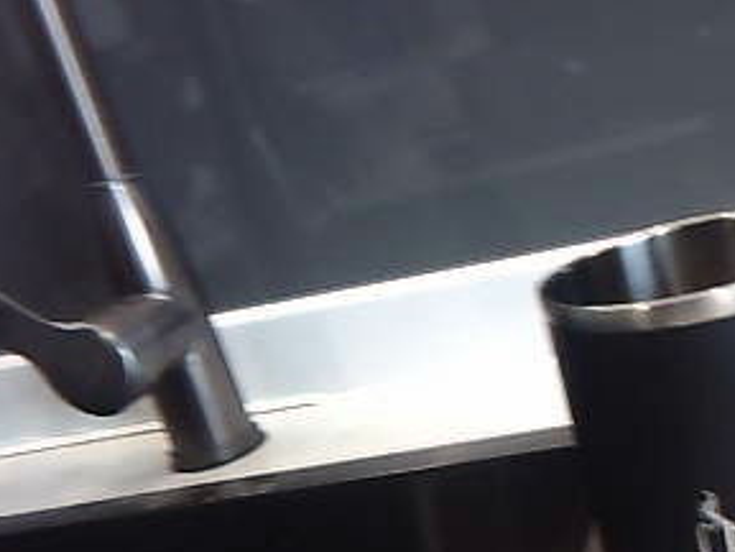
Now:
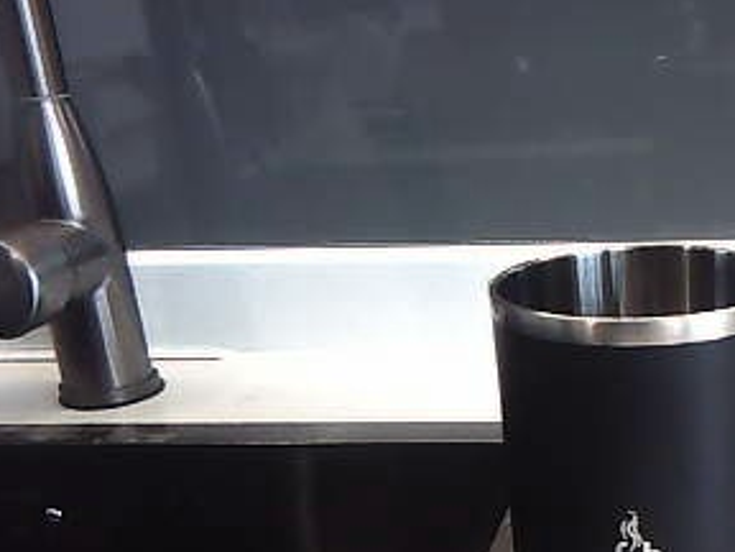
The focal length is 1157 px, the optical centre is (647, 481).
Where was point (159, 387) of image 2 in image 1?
[260, 439]
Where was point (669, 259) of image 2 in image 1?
[715, 232]
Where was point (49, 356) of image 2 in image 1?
[157, 426]
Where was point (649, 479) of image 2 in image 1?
[722, 456]
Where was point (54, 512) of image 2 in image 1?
out of view
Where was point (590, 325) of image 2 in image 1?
[644, 311]
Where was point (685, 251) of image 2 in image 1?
[730, 221]
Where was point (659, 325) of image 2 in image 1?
[711, 299]
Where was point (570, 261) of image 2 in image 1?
[616, 252]
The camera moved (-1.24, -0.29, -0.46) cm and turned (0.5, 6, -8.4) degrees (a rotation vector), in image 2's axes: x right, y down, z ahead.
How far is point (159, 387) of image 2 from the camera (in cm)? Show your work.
In image 1: (260, 439)
Lens distortion: small
Without the rotation = (260, 439) rotated by (-0.5, -6, 8.4) degrees = (131, 380)
Parallax in x = 131 - 159 = -28 px
Pixels from centre = 131 - 647 = -516 px
Depth = (focal length * move right - pixels from centre * move ahead) / parallax = (1157 * (-1.24) - (-516) * (-0.46)) / (-28) = (-1434.68 - 237.36) / (-28) = -1672.04 / (-28) = 59.7 cm
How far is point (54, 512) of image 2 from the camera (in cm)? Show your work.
In image 1: out of view, so can't triangulate
Depth: about 52.2 cm
